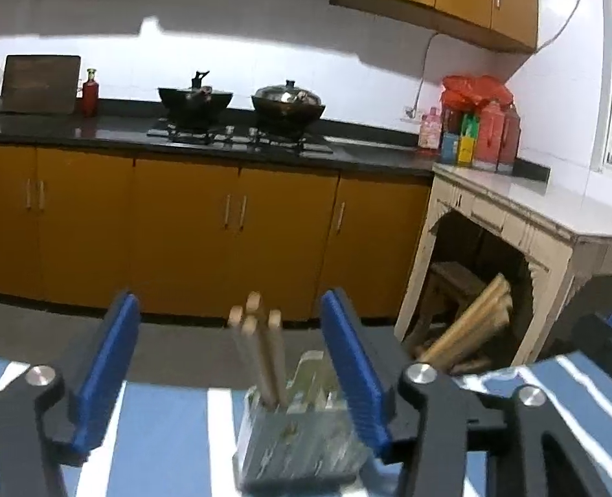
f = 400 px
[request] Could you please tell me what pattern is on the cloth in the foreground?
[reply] Blue and white stripes
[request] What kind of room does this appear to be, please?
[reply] It appears to be a kitchen with a dark countertop and a stove.
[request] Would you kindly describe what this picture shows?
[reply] A gripper with blue-padded fingers is over a striped cloth near a container holding wooden sticks, with brown cabinets, a dark counter and two pans on a stove behind.
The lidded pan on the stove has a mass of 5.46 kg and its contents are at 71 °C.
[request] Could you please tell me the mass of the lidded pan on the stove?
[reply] The lidded pan has a mass of 5.46 kg.
[request] Which one is closer up, pixel column 54, row 291 or the point at pixel column 302, row 446?
[reply] The point at pixel column 302, row 446.
[request] As seen in the photo, which lies farther from the camera: the blue striped tablecloth at pixel column 169, row 478 or pixel column 243, row 58?
[reply] Pixel column 243, row 58.
